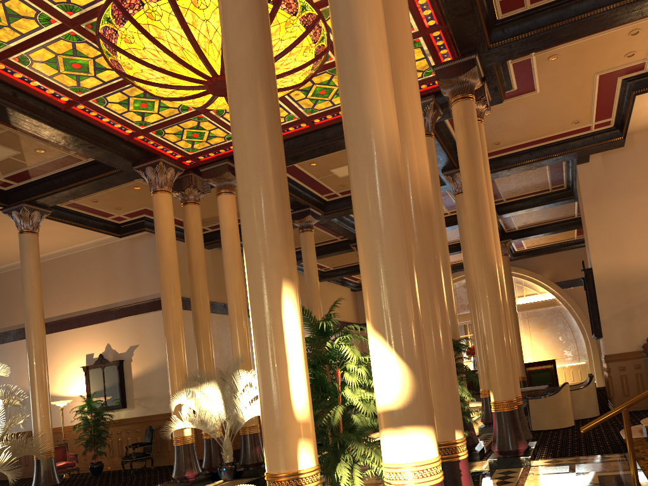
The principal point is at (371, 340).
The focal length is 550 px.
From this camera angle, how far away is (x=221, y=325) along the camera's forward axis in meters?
16.2

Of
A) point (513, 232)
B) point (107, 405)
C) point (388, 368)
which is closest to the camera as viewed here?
point (388, 368)

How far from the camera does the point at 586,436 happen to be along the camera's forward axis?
9511mm

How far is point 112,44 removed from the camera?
6779mm

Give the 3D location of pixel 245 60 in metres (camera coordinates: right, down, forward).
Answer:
(-0.85, -1.89, 3.71)

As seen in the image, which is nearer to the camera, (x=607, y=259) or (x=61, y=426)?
(x=607, y=259)

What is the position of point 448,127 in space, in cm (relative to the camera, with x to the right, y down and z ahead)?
(154, -421, 1084)

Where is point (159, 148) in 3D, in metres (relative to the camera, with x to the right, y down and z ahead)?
(-3.86, -3.53, 10.09)

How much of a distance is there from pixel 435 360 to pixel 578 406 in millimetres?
9116

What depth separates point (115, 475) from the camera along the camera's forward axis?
1336 cm

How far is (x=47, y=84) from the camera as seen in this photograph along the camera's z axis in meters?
7.69

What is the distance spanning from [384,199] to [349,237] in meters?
13.7

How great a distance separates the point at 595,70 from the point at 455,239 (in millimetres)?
10767

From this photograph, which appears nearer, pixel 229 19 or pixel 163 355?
pixel 229 19

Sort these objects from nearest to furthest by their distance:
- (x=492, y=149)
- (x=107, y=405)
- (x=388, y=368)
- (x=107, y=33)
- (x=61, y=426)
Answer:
1. (x=388, y=368)
2. (x=107, y=33)
3. (x=492, y=149)
4. (x=107, y=405)
5. (x=61, y=426)

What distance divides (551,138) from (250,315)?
10.6 metres

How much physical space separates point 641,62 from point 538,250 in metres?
14.3

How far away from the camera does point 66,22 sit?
654cm

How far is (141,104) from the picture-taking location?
8564 mm

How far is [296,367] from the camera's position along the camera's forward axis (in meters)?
3.60

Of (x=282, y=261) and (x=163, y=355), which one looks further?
(x=163, y=355)

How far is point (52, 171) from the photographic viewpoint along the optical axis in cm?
1049

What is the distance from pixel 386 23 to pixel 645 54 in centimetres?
695
